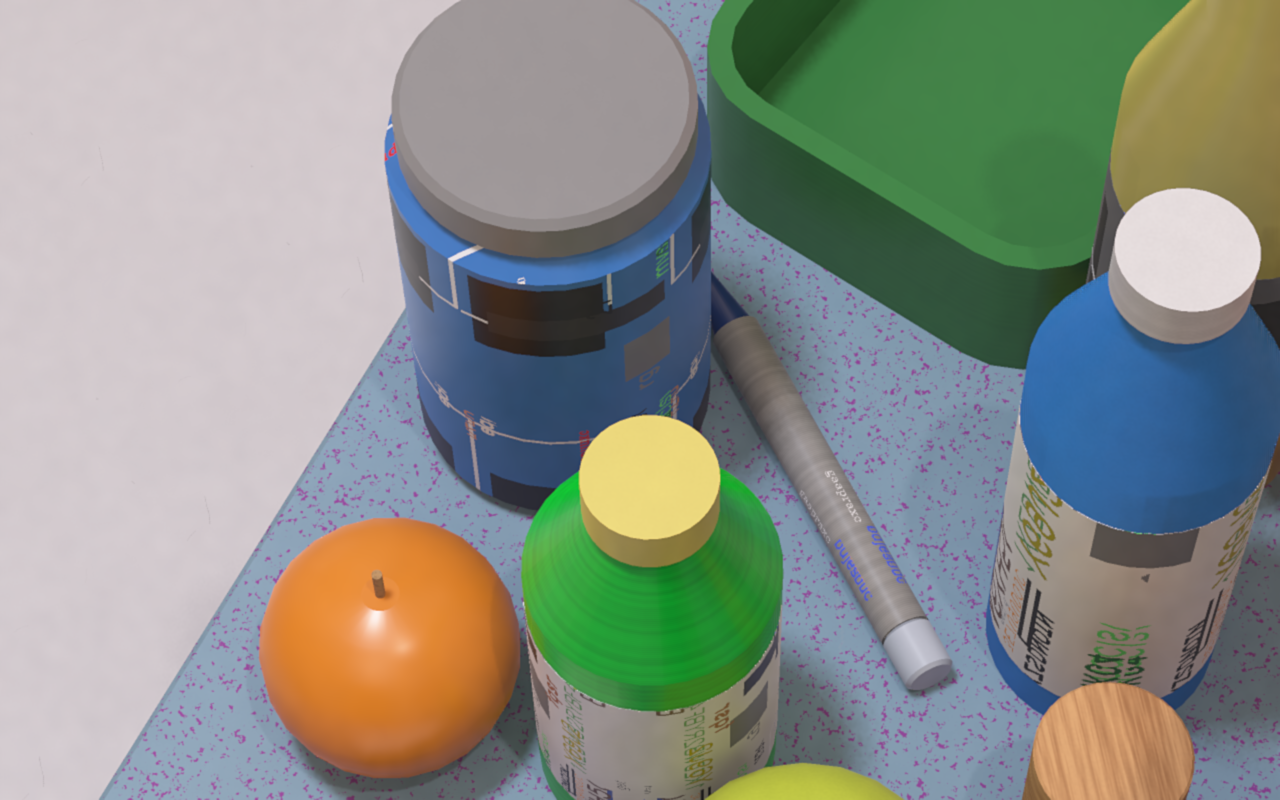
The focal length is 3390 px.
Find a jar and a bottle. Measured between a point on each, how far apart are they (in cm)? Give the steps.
Jar: pixel (550, 232), depth ≈ 75.8 cm
Bottle: pixel (1137, 461), depth ≈ 72.9 cm
Gap across the image ≈ 13.7 cm
Depth gap = 75.8 − 72.9 = 2.9 cm
Distance = √(gap across the image² + depth gap²) = √(13.7² + 2.9²) = 14.0 cm
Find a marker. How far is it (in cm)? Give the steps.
Position in the image: (827, 494)
Edge pixels: (797, 492), (841, 467)
Span in pixels = √((841 − 797)² + (492 − 467)²) = 51 px
True span ≈ 1.3 cm
Distance = focal length × true span / span in pixels = 3390 × 1.3 / 51 = 86.4 cm
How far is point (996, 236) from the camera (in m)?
0.910
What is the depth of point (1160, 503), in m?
0.736
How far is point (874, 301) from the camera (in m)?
0.904
